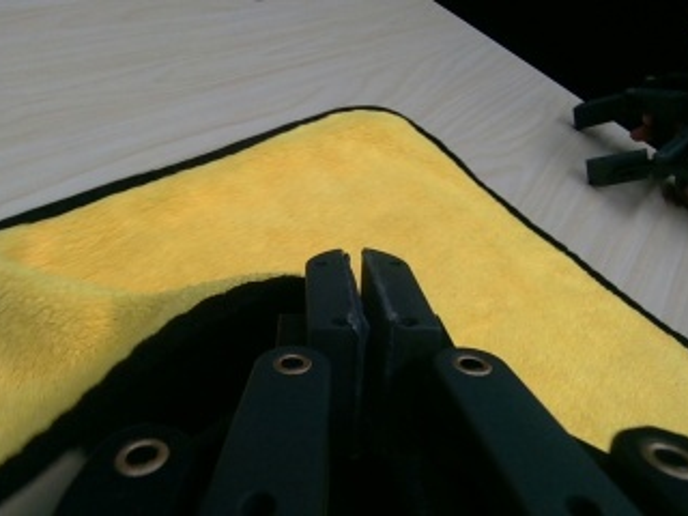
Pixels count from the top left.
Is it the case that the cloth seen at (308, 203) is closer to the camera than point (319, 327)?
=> No
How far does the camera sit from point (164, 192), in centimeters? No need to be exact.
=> About 22 centimeters
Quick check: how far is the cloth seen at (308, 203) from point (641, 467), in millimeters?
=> About 212 millimeters
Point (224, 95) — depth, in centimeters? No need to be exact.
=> About 29 centimeters
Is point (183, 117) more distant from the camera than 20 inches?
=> No
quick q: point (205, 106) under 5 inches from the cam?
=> No
